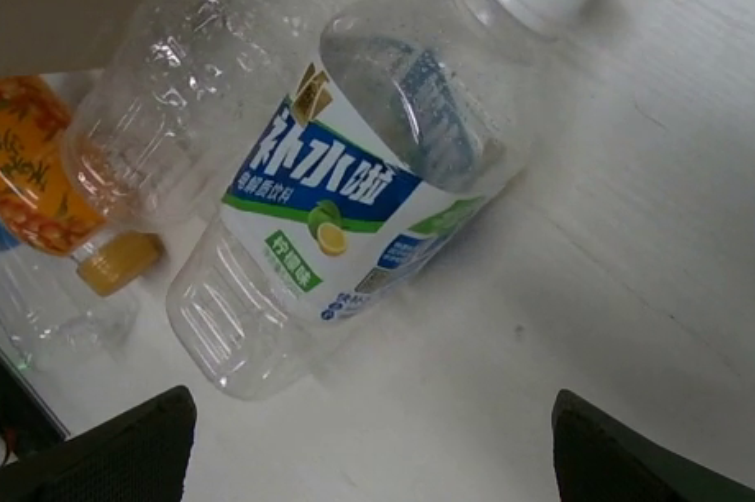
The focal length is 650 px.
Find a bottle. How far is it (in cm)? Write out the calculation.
Pixel: (404, 125)
Edge pixels: (304, 72), (457, 228)
Span in the image = sqrt((457 - 304)^2 + (228 - 72)^2) = 219 px
Real span ≈ 6.5 cm
Depth = focal length * real span / span in the image = 650 * 6.5 / 219 = 19.3 cm
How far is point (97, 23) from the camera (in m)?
0.248
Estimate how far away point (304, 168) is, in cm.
19.6
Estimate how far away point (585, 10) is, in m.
0.191
